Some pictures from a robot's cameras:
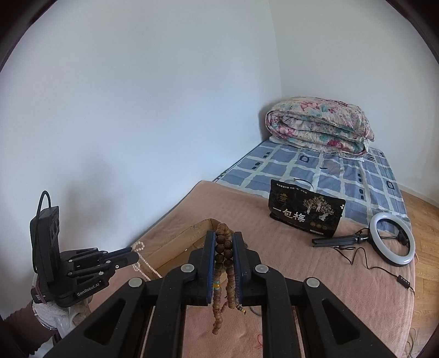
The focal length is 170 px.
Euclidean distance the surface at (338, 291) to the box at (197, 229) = 45.0cm.
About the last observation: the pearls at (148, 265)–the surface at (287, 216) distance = 44.4cm.
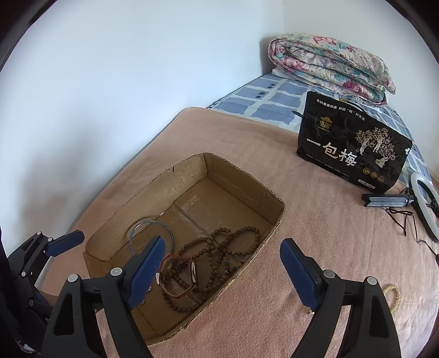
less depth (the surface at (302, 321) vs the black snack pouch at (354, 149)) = The surface at (302, 321).
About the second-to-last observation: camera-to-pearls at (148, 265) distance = 41.0cm.
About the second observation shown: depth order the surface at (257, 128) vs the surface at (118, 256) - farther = The surface at (257, 128).
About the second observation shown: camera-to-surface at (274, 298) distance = 18.6cm.
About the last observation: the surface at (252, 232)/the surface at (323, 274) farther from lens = The surface at (252, 232).
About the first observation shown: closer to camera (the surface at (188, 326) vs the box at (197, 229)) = The surface at (188, 326).
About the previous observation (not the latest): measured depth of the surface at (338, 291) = 30.0cm.
